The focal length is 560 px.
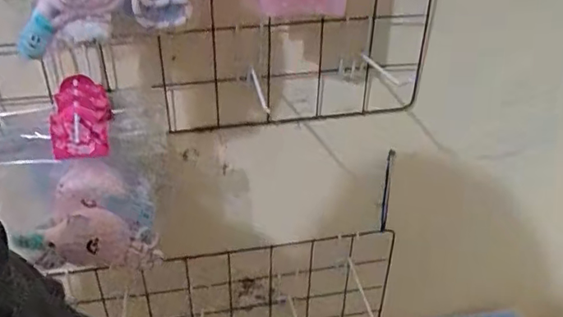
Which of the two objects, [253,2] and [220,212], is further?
[220,212]

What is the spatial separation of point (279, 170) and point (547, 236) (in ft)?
1.46

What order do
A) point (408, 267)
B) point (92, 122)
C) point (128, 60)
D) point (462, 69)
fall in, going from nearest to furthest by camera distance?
point (92, 122), point (128, 60), point (462, 69), point (408, 267)

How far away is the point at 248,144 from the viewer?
64.0 centimetres

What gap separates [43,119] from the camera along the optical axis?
1.837ft

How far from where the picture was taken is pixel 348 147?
26.35 inches

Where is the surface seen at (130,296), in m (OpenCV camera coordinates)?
(-0.193, 0.176, 0.715)

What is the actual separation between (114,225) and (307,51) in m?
0.26

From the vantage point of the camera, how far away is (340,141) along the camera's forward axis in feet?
2.17

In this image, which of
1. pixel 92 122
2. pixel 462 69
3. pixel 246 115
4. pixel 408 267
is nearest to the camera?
pixel 92 122

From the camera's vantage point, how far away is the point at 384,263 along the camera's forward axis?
0.78 meters

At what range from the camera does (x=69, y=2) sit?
1.231 ft

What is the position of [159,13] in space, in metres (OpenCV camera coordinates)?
(-0.091, -0.107, 0.417)

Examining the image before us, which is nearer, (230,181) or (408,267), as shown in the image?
(230,181)

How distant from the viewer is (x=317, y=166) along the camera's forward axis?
0.68 m

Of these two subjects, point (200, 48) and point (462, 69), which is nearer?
point (200, 48)

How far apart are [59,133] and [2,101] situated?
110 millimetres

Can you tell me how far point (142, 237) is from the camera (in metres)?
0.54

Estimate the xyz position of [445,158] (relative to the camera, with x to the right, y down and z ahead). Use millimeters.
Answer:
(227, -1, 780)

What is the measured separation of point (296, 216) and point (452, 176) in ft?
0.82

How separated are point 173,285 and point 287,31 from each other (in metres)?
0.36

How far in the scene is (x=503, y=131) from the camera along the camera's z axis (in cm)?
73.4

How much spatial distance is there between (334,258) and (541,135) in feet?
1.02
